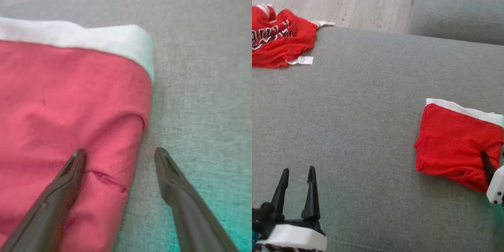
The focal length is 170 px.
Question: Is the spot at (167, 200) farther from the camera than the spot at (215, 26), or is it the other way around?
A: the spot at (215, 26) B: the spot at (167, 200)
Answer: A

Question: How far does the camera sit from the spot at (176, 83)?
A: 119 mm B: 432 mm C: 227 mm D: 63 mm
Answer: A

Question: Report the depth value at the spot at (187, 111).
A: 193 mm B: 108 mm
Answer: B

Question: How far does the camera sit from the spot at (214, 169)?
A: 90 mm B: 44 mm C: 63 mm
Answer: A

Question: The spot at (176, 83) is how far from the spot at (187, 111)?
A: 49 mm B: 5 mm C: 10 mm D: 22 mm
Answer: D

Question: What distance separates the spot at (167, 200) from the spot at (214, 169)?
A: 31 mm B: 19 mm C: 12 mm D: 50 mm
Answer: A

